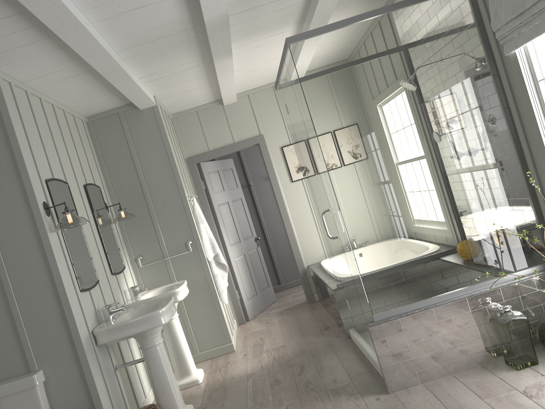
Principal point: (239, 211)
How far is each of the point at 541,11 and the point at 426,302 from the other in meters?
1.74

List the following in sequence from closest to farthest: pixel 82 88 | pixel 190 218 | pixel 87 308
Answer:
pixel 87 308 → pixel 82 88 → pixel 190 218

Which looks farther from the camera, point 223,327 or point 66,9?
point 223,327

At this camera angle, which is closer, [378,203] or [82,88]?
[378,203]

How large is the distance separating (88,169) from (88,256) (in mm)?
1094

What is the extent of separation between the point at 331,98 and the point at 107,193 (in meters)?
2.68

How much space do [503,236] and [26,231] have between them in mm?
3115

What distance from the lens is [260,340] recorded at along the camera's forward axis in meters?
5.02

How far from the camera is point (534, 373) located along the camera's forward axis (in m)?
2.71

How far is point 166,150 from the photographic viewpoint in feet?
16.0

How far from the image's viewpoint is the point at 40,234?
3133 mm

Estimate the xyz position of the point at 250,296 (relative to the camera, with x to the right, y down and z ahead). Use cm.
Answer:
(14, 110, 613)

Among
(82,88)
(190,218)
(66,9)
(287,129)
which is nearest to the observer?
(66,9)

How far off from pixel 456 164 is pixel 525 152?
0.40 metres

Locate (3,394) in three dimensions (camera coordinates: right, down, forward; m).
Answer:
(-1.52, 1.18, 3.03)

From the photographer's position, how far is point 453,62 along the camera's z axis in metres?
3.00

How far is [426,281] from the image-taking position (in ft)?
9.91

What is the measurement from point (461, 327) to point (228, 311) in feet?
9.62

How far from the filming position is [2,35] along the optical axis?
2731 mm

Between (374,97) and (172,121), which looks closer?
(374,97)

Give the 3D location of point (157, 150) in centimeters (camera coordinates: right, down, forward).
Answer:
(-85, -63, 489)

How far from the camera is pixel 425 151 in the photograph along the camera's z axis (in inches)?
118

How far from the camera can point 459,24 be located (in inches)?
118
